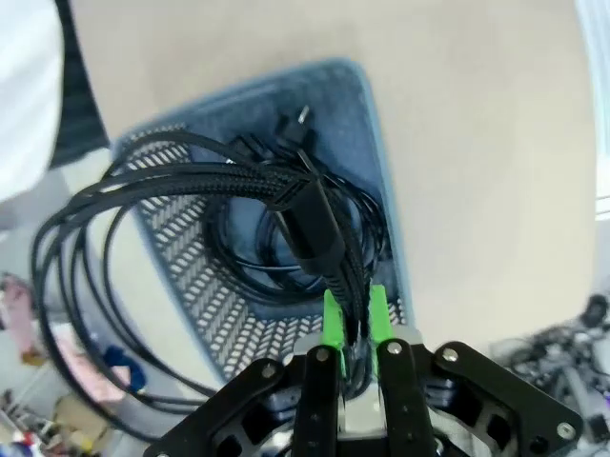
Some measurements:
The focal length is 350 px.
<question>What distance separates the spot at pixel (545, 336) from the camera? Answer in a sentence.</question>
<answer>The picture puts the spot at pixel (545, 336) at a depth of 135.7 cm.</answer>
<question>How far is the spot at pixel (229, 70) from where the picture was taken? Answer in a sentence.</question>
<answer>The spot at pixel (229, 70) appears at a camera distance of 33.8 cm.</answer>
<question>Find out if the spot at pixel (292, 35) is farther than 47 cm from the camera
Return a boolean.</question>
<answer>false</answer>
